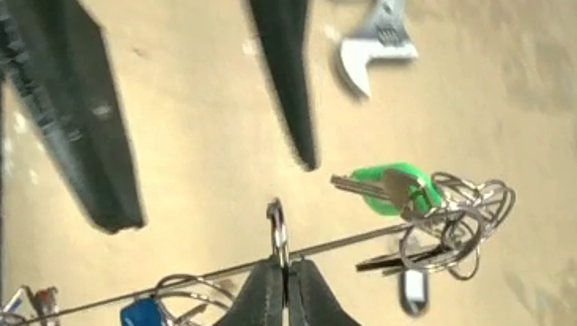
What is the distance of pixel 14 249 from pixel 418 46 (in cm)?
35.2

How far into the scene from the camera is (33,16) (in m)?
0.128

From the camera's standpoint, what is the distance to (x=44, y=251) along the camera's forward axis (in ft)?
1.438

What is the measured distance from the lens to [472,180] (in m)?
0.556

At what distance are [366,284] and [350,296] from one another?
1.6cm

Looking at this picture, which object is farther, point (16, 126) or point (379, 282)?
point (379, 282)

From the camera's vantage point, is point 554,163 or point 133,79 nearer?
point 133,79

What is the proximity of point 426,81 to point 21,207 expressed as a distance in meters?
0.328

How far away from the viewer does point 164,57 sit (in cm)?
50.1

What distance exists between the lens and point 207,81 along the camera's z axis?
50.6 cm

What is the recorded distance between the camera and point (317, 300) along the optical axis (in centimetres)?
10.7

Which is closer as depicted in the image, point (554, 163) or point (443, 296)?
point (443, 296)

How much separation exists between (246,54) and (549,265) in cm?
29.6

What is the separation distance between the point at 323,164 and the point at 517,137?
18.4 centimetres

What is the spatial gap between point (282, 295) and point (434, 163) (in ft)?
1.482

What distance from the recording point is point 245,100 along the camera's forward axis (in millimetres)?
512

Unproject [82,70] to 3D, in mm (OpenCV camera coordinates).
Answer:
(-43, -20, 144)

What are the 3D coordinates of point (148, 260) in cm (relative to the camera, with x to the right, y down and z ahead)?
(-9.2, 6.4, 45.6)

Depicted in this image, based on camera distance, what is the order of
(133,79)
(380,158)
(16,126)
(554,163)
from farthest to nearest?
(554,163) → (380,158) → (133,79) → (16,126)

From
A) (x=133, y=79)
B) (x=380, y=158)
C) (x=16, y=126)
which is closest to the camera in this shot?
(x=16, y=126)

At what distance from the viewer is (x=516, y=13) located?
0.626 metres

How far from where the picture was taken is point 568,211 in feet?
1.896

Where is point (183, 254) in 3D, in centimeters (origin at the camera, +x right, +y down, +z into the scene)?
(-7.0, 6.1, 46.5)
